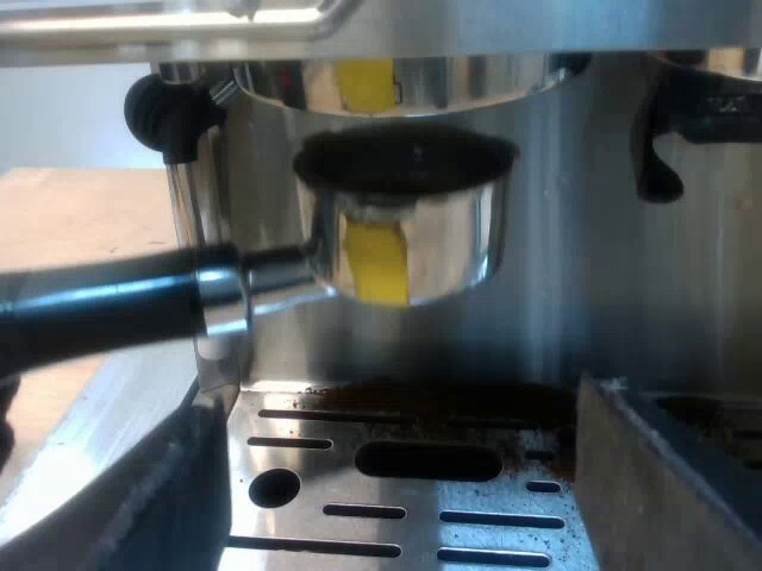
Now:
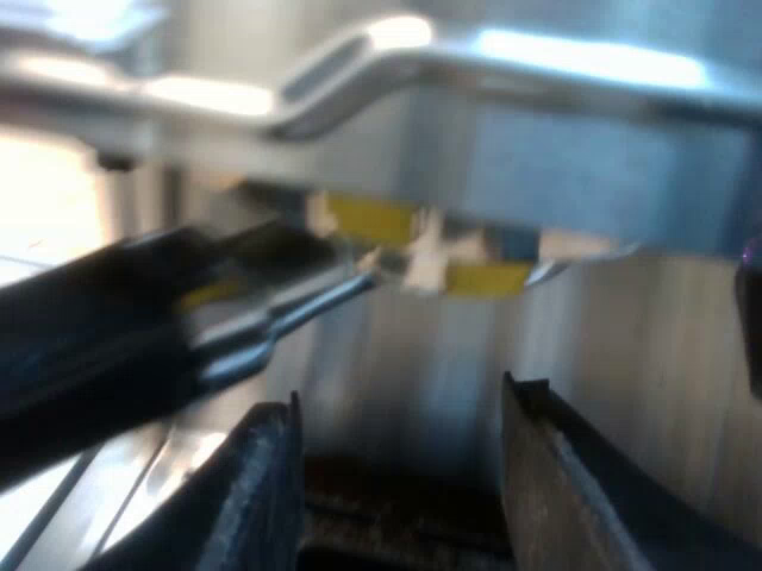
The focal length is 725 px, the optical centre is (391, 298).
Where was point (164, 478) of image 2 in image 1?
[243, 420]
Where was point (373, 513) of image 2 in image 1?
[412, 416]
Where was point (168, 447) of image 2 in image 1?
[240, 400]
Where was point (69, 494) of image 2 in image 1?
hidden
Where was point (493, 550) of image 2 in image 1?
[512, 425]
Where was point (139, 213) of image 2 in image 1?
[195, 202]
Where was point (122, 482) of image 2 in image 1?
hidden
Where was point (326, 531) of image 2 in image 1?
[378, 433]
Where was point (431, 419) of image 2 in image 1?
[445, 332]
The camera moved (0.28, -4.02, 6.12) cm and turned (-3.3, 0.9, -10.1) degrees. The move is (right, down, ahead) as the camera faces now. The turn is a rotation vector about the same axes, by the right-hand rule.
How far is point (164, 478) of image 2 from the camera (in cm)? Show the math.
Match in image 1: (243, 420)
Lens distortion: small
Without the rotation = (243, 420) rotated by (3.3, -0.9, 10.1) degrees = (217, 349)
Parallax in y = 349 − 478 = -129 px
Pixels from centre = 349 − 298 = 51 px
Depth = (focal length × move down − pixels from centre × move ahead) / parallax = (725 × (-4.02) − 51 × 6.12) / (-129) = (-2914.5 − 312.12) / (-129) = -3226.62 / (-129) = 25.0 cm
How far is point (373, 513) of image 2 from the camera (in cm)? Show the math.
Match in image 1: (412, 416)
Lens distortion: small
Without the rotation = (412, 416) rotated by (3.3, -0.9, 10.1) degrees = (383, 375)
Parallax in y = 375 − 513 = -138 px
Pixels from centre = 375 − 298 = 77 px
Depth = (focal length × move down − pixels from centre × move ahead) / parallax = (725 × (-4.02) − 77 × 6.12) / (-138) = (-2914.5 − 471.24) / (-138) = -3385.74 / (-138) = 24.5 cm
